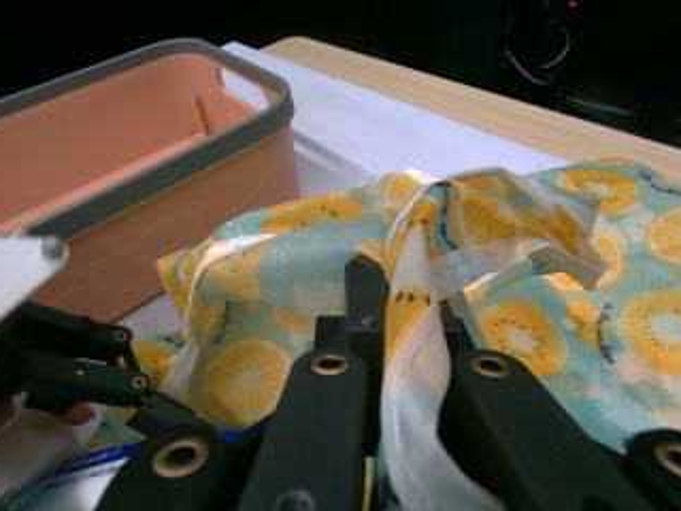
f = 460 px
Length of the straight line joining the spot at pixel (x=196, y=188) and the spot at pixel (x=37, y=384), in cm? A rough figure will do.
14 centimetres
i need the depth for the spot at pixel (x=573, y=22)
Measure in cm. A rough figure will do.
138 centimetres
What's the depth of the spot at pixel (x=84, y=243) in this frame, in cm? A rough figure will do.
24 centimetres
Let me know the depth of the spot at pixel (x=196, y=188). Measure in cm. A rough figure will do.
27 centimetres
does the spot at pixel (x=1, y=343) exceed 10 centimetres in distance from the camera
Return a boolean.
true
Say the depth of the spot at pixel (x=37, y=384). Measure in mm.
165 millimetres
